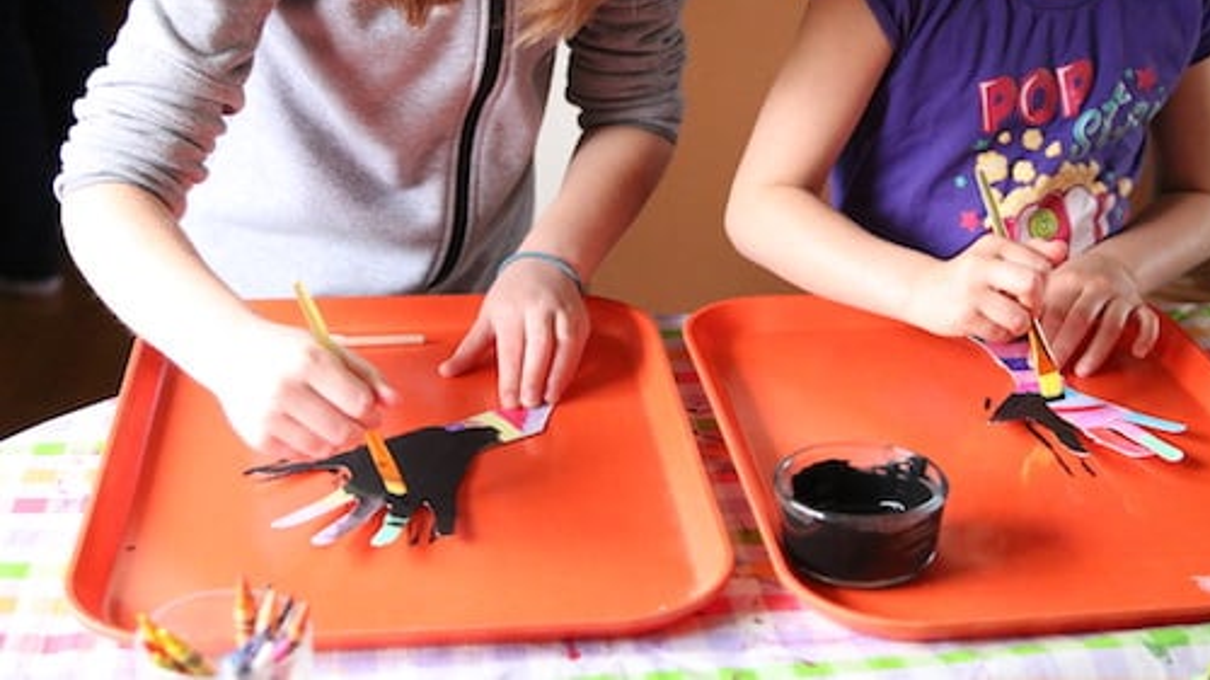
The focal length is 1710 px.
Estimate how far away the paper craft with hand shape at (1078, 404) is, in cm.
121.9
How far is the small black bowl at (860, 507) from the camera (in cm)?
102.9
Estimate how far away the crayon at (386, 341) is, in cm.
127.6
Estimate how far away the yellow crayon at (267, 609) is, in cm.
84.7
